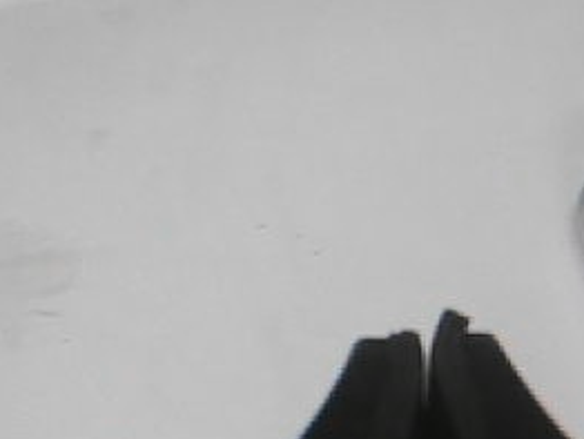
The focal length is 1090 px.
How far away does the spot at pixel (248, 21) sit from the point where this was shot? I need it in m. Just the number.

0.430

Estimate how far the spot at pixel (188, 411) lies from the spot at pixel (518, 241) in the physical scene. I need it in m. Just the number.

0.128

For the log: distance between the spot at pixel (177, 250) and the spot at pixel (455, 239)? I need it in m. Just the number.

0.099

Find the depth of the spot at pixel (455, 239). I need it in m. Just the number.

0.391

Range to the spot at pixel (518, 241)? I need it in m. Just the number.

0.389

